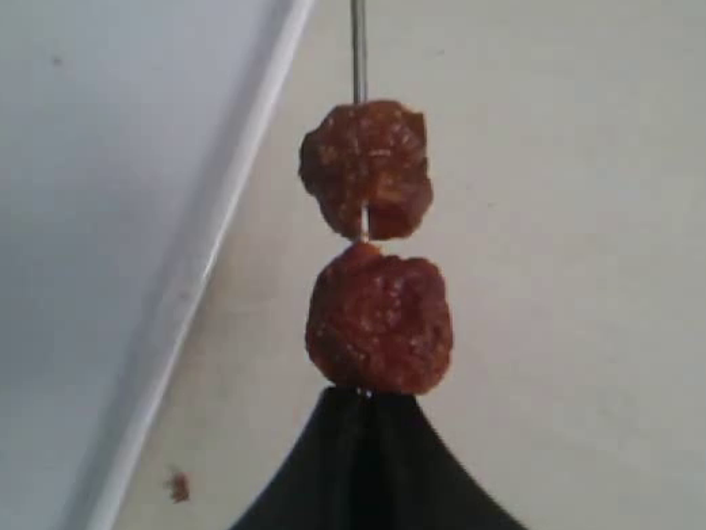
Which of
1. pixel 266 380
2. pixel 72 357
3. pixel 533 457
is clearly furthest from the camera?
pixel 72 357

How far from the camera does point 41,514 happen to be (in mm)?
223

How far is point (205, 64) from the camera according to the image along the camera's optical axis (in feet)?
0.778

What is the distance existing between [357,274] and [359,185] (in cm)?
1.5

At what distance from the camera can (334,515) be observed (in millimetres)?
78

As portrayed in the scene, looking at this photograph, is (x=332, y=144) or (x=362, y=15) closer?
(x=332, y=144)

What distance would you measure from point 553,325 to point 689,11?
97 millimetres

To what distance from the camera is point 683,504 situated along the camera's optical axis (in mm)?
165

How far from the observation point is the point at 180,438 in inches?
8.41

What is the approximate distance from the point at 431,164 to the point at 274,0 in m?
0.086

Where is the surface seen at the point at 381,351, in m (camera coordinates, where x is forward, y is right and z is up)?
(0.108, 0.005, -0.014)

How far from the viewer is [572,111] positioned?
7.61 inches

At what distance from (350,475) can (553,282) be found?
0.114 metres

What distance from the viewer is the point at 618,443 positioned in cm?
17.2

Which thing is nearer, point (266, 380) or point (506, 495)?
point (506, 495)

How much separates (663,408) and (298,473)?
119mm

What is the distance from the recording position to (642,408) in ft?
0.564

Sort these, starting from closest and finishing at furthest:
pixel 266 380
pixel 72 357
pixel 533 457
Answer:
pixel 533 457
pixel 266 380
pixel 72 357

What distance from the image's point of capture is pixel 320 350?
11.2cm

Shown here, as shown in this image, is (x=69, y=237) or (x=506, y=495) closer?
(x=506, y=495)

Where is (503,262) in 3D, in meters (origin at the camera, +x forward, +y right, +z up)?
(0.191, 0.043, 0.001)

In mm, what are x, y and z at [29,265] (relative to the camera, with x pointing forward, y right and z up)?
(243, -117, 0)

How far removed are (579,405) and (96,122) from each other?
19.1cm
